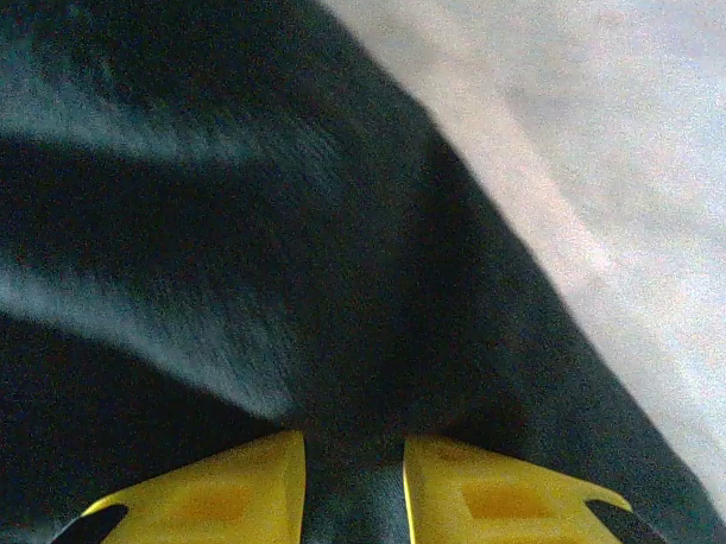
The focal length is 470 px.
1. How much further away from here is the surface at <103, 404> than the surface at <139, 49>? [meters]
0.021 m
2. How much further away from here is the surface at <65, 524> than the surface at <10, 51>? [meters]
0.032 m
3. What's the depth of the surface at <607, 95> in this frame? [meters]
0.074 m
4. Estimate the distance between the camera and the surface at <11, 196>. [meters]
0.071 m
